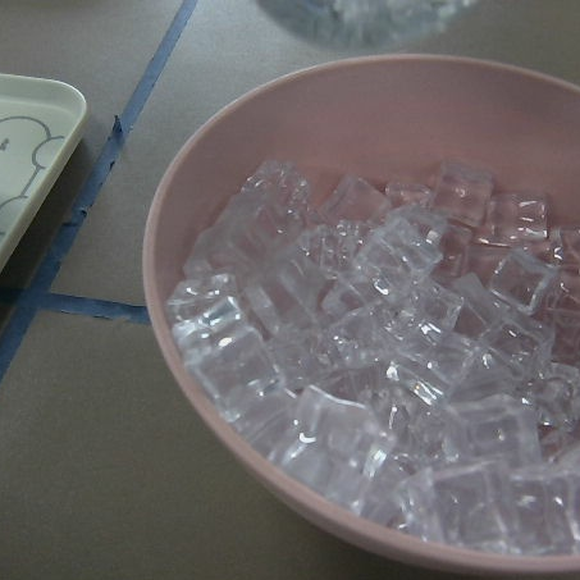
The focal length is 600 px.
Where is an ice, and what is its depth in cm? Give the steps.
Position in the image: (464, 188)
Opposite edges: (436, 185), (487, 201)
Apparent size = √((487 − 436)² + (201 − 185)²) = 53 px
True size ≈ 2.2 cm
Depth = focal length × true size ÷ apparent size = 600 × 2.2 ÷ 53 = 24.9 cm
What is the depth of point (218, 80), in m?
0.389
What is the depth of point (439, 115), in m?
0.246
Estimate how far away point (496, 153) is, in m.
0.253
